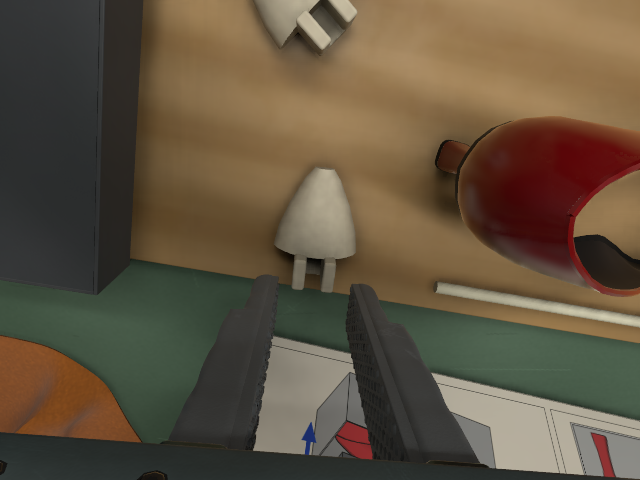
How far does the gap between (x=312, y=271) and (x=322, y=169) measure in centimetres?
6.0

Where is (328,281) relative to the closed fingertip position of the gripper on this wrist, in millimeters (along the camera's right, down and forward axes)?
(8, -9, 13)

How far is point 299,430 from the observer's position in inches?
9.19

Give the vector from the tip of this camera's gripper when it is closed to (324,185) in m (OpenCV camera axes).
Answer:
(0.006, -0.059, 0.011)

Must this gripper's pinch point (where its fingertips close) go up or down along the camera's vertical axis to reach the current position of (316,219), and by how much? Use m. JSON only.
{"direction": "up", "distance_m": 0.041}

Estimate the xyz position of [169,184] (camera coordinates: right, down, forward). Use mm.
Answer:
(-83, -31, 230)

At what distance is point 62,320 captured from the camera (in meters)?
0.265

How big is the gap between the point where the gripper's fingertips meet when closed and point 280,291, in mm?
60

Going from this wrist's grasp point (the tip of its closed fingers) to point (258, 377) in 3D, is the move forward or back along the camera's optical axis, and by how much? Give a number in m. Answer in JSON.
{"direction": "back", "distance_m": 0.090}

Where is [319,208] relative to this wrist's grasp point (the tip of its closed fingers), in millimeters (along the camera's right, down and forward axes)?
(3, -47, 12)

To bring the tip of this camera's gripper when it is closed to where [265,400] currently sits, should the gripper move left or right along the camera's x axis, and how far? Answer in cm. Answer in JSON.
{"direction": "left", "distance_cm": 2.8}

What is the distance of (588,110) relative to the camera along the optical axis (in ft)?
0.729

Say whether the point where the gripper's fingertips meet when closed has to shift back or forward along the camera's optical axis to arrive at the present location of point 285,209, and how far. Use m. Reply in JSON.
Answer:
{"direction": "forward", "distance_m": 0.030}

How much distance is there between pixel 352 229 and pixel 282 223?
39mm

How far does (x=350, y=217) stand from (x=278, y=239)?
1.64 inches

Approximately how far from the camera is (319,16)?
0.199m

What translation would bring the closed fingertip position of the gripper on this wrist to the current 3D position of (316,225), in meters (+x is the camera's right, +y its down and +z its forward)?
(0.002, -0.038, 0.013)

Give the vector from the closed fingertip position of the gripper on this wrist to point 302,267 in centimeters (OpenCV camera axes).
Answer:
(-0.5, -1.7, 1.0)

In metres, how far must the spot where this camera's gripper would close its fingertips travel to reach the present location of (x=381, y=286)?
0.063

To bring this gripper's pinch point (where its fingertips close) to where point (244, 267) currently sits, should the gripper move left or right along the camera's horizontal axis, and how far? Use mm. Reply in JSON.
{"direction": "left", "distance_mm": 41}
